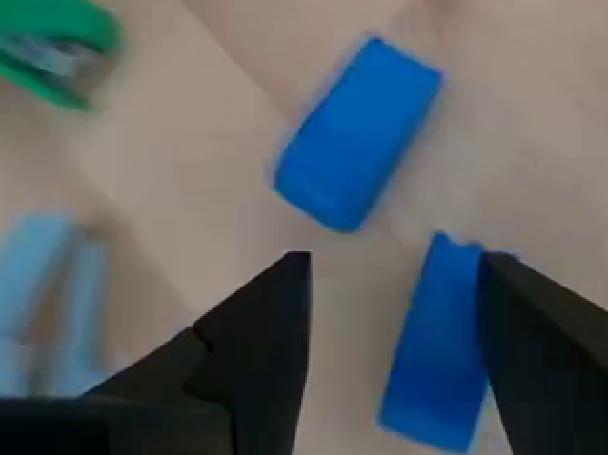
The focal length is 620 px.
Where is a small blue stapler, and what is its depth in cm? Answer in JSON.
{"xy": [429, 347], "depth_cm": 11.1}
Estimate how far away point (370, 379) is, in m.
0.133
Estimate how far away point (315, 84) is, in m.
0.142
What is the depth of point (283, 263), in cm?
9.8
